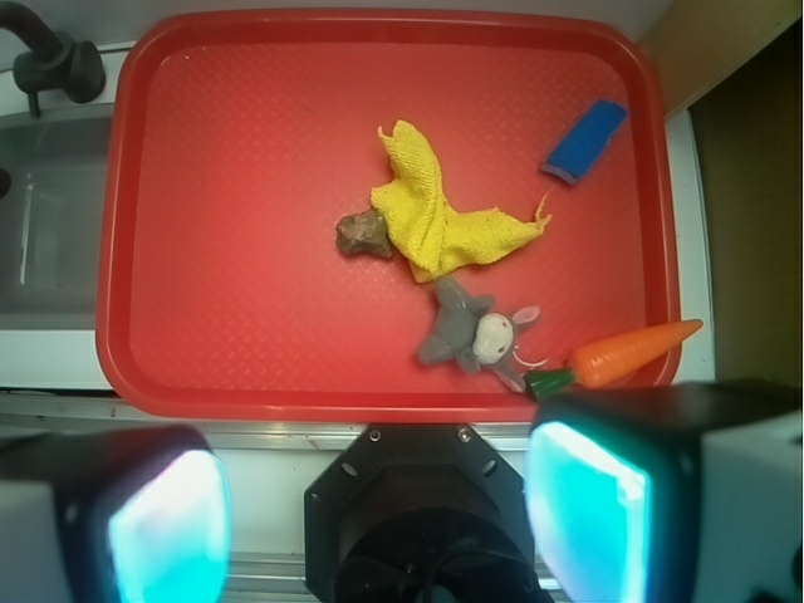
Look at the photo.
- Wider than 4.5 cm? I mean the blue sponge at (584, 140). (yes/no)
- No
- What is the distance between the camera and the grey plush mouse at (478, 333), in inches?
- 10.4 in
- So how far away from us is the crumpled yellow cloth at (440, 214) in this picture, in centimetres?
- 27.4 cm
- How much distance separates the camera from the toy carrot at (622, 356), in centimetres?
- 27.4 cm
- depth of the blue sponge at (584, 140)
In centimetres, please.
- 29.2 cm
